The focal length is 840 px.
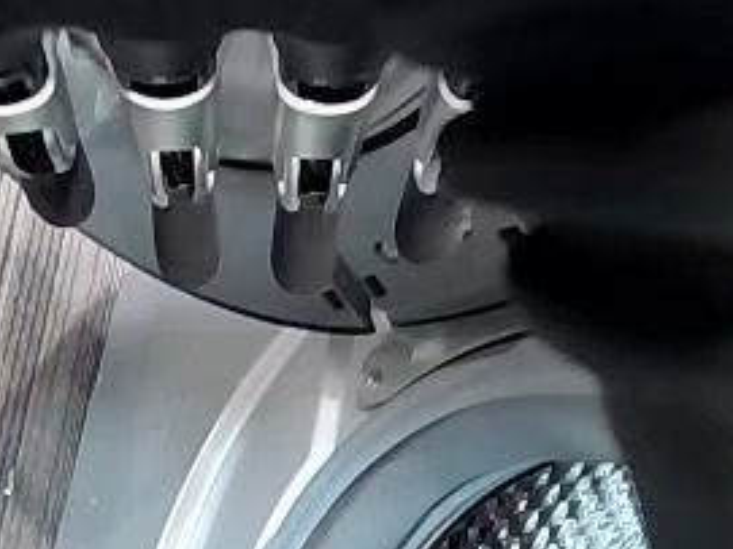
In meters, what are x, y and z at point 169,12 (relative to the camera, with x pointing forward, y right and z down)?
(0.087, -0.020, -0.026)

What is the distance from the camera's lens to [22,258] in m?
0.595

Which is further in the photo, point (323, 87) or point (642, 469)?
point (323, 87)

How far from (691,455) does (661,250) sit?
0.052 ft

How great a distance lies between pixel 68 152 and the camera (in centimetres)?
15.3

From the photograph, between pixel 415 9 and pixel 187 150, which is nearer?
pixel 415 9

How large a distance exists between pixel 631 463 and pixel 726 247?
2.3 centimetres

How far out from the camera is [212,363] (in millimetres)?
443

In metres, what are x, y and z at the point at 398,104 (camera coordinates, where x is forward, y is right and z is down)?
(0.256, 0.008, -0.048)

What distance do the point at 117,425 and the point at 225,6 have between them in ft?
1.522

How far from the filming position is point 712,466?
6.4cm

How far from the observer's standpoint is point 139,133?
159 millimetres

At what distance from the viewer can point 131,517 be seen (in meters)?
0.464

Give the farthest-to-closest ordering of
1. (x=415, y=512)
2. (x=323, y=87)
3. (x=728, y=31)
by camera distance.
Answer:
1. (x=415, y=512)
2. (x=323, y=87)
3. (x=728, y=31)

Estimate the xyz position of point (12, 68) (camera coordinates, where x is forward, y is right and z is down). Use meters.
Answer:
(0.119, -0.050, -0.029)

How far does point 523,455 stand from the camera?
1.059 feet

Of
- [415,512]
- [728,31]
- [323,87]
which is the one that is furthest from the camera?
[415,512]

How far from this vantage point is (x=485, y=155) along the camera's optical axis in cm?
7.0

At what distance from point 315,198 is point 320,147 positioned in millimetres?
18

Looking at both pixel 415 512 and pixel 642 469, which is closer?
pixel 642 469

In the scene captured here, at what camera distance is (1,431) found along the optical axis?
56.6cm

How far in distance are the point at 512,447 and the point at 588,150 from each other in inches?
10.79

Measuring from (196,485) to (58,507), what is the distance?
0.223 meters
